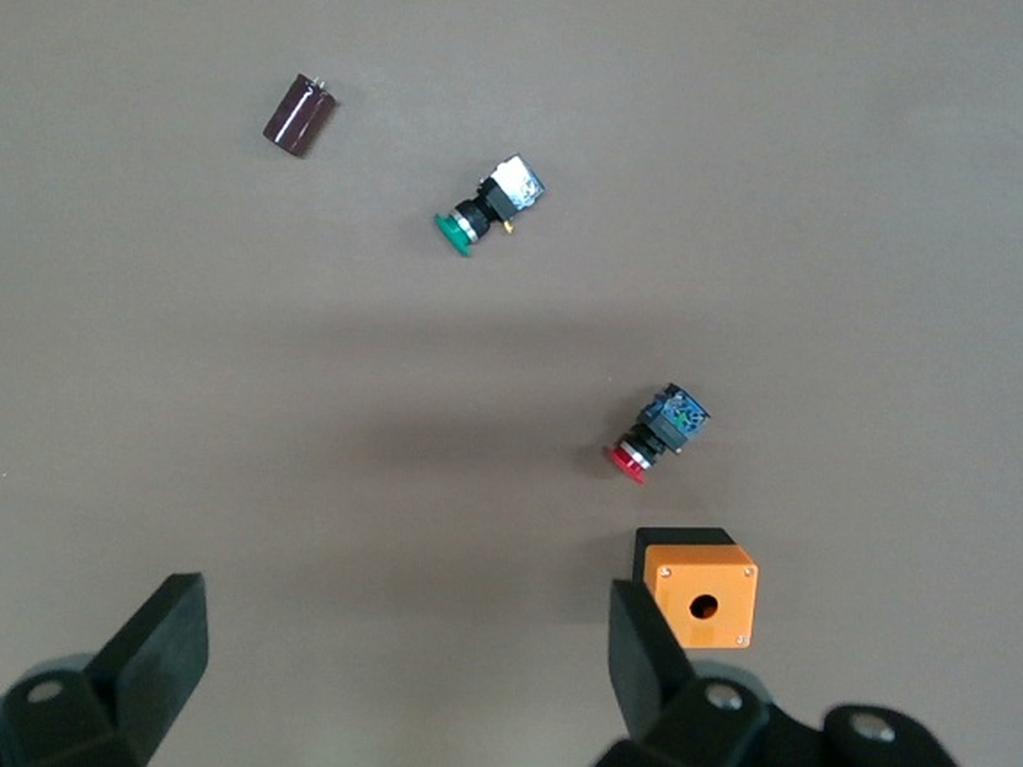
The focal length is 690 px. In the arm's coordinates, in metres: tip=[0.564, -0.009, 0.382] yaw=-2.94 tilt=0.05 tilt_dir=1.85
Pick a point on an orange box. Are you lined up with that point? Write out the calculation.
Orange box: at (700, 586)
Going straight down, the gripper lands at: (438, 340)
Error right in the image ≈ 0.196 m
Error up in the image ≈ -0.183 m
Image right, in the arm's axes = (cos(yaw), sin(yaw)) = (cos(-2.94), sin(-2.94)) = (-0.980, -0.200)
Image up, in the arm's axes = (-sin(yaw), cos(yaw)) = (0.200, -0.980)
Move = error right * image right + error up * image up = 0.196 * (-0.980, -0.200) + (-0.183) * (0.200, -0.980) = (-0.229, 0.140) m
Target = tip + move = (0.564, -0.009) + (-0.229, 0.140) = (0.335, 0.131) m
Length of the move = sqrt((-0.229)^2 + 0.140^2) = 0.268 m
Lined up (within 0.02 m)? 0.268 >= 0.02, so no
